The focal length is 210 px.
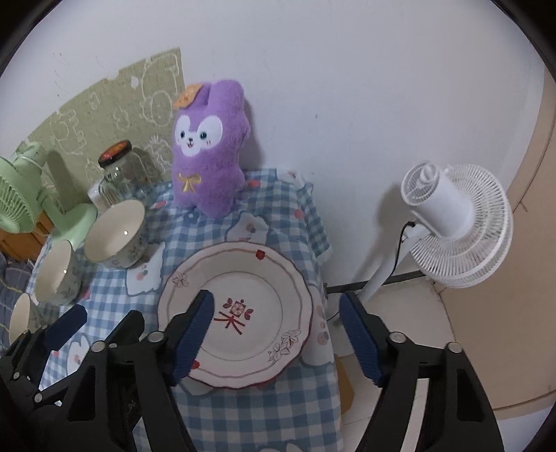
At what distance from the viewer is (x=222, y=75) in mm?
270

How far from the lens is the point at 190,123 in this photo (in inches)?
10.41

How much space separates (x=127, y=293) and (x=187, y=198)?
18.0 cm

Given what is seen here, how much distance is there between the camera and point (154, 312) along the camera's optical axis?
242 mm

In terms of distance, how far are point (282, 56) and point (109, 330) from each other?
49.9 centimetres

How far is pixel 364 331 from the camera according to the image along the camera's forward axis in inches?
3.13

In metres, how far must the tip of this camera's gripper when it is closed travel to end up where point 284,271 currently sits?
0.118

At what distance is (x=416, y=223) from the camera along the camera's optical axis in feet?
1.220

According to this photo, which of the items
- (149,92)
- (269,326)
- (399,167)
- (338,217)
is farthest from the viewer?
(338,217)

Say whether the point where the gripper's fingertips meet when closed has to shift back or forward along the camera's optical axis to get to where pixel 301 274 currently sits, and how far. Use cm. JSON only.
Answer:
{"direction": "forward", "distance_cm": 11.0}

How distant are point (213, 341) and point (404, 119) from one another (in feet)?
1.707

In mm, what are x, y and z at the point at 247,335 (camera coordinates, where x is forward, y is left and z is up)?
(222, 33, -109)

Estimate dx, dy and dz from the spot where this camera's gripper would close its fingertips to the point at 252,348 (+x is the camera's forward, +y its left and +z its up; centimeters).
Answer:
(8.4, 2.7, -8.5)

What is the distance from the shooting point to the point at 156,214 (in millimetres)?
359

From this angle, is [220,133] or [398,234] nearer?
[220,133]

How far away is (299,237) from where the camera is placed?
306 millimetres

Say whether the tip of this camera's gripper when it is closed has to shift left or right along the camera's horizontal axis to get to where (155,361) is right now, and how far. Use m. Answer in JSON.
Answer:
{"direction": "left", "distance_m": 0.045}

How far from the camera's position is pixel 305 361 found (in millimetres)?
203

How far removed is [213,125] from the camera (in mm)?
262

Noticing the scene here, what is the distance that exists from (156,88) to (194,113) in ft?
0.381

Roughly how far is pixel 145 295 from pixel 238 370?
0.571ft

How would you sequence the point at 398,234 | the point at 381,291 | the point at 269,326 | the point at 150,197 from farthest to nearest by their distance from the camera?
the point at 381,291 → the point at 398,234 → the point at 150,197 → the point at 269,326

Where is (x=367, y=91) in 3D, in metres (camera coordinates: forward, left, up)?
(0.304, -0.171, 0.274)

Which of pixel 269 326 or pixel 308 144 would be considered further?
pixel 308 144

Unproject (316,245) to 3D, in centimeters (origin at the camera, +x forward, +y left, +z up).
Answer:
(51.9, -9.9, -1.7)

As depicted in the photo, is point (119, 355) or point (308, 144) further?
point (308, 144)

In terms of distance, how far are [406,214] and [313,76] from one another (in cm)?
49.8
